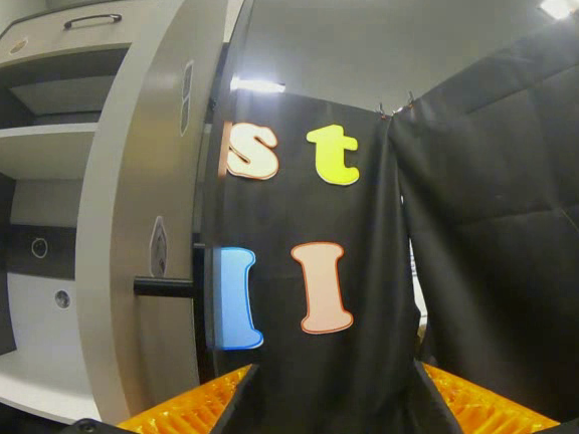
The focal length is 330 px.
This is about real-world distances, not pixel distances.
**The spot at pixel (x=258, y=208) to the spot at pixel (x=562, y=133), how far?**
Approximately 83.0 centimeters.

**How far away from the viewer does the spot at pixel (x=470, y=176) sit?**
Approximately 75.3 centimeters.

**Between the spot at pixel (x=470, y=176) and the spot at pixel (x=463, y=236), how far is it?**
Approximately 18.8 centimeters.

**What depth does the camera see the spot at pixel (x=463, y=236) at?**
Approximately 76.1 centimeters.

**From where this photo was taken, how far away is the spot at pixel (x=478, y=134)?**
Approximately 74.2 centimeters.

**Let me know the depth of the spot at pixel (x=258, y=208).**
Approximately 91.7 centimeters.

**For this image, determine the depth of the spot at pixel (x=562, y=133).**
Approximately 49.8 centimeters.

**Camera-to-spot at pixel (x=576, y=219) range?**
Approximately 45.6 centimeters.

